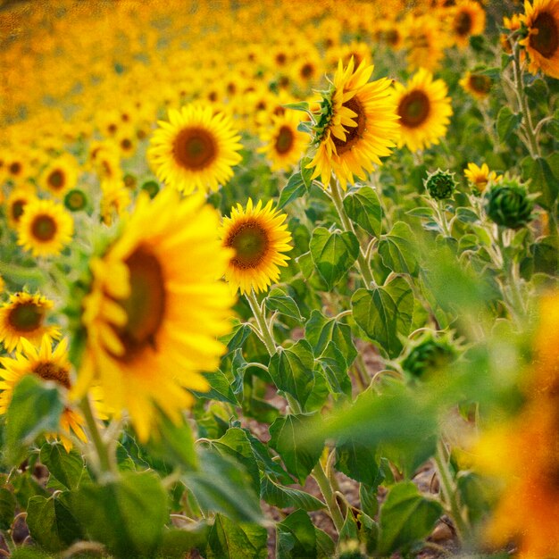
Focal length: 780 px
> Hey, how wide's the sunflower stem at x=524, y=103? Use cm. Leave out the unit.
1.6
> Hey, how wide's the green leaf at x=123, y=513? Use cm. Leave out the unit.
8.5
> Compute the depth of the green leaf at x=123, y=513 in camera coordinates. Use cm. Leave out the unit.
68.2
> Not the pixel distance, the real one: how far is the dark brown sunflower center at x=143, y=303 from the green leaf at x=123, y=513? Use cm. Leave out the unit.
18.5
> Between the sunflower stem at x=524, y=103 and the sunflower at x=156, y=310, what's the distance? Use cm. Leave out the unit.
109.1
